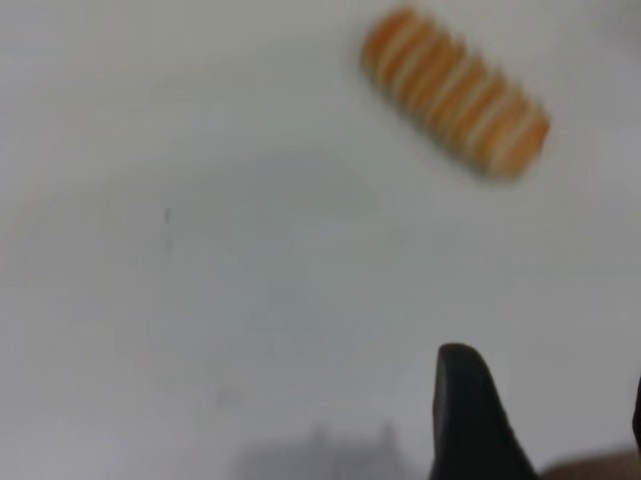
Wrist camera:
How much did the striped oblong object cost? I can't tell its price from the photo.
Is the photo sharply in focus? No, the photo is blurry.
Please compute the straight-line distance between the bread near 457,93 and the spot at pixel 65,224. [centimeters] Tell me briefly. Around 27.0 centimetres, point to point.
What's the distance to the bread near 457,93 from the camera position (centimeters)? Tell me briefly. The camera is 39.4 centimetres from the bread near 457,93.
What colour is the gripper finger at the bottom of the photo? Black or very dark
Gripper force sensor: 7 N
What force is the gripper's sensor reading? 7 N
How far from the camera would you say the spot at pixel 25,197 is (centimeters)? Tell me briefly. Estimated at 41.6 centimetres.
